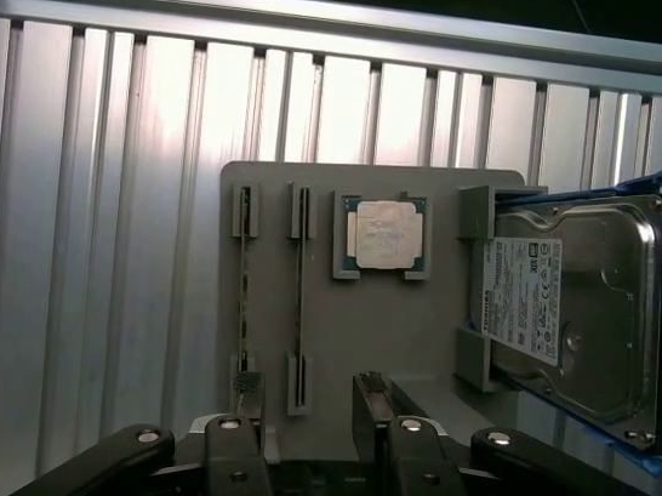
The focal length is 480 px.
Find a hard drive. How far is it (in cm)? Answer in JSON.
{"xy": [568, 279], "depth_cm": 22.2}
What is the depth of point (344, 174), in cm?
31.8
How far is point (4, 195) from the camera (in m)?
0.315
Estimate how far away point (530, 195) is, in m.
0.281
